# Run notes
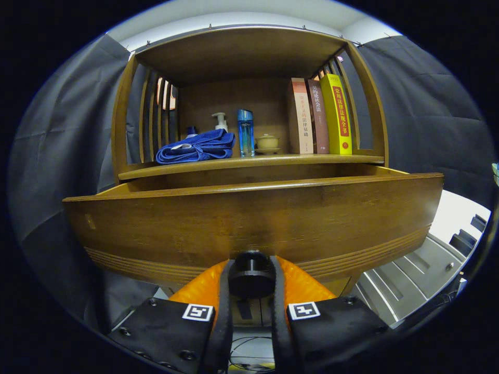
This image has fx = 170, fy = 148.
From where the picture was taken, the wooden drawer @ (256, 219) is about 14.3 centimeters away.
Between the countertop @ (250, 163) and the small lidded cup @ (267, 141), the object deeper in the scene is the small lidded cup.
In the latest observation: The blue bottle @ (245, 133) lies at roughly 56.9 centimeters from the camera.
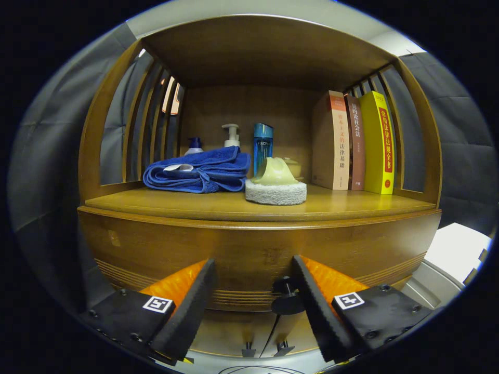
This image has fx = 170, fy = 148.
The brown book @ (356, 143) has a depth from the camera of 33.5 centimeters.
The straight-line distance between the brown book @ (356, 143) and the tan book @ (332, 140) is 6.3 centimeters.
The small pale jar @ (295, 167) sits 43.6 centimeters from the camera.
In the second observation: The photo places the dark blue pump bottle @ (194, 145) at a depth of 47.3 centimeters.
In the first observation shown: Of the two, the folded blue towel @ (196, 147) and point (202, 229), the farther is the folded blue towel @ (196, 147).
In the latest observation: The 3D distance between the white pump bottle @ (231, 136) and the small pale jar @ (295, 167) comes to 21.2 centimeters.
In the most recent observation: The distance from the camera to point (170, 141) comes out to 45.7 centimeters.
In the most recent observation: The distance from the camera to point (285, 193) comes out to 19.2 centimeters.
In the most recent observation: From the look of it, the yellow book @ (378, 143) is 28.4 centimeters from the camera.
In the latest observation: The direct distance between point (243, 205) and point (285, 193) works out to 5.1 centimeters.
